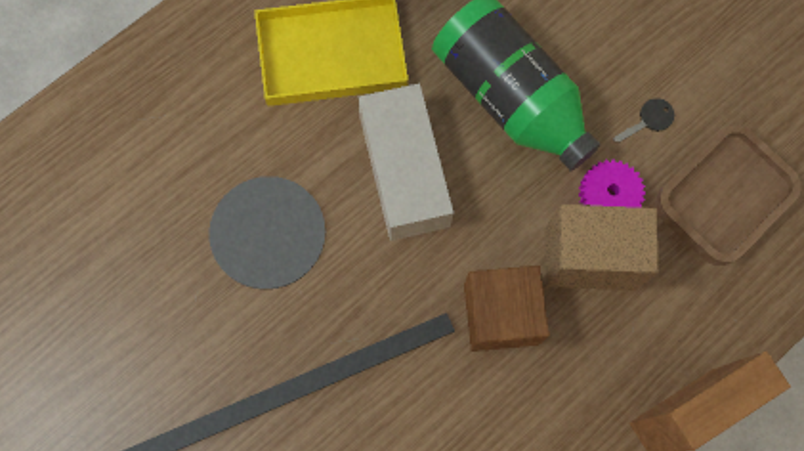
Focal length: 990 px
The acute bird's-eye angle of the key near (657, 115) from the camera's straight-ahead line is 38°.
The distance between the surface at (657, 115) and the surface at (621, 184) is 7 cm.
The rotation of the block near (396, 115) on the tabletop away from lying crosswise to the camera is 77°.
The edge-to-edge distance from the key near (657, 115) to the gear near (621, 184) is 2 cm.
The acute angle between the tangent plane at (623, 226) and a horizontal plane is 0°.
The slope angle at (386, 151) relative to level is 0°.
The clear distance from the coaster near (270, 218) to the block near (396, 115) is 4 cm.
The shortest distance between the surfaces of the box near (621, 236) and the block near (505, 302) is 1 cm.
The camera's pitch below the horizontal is 76°.
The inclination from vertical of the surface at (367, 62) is 90°.
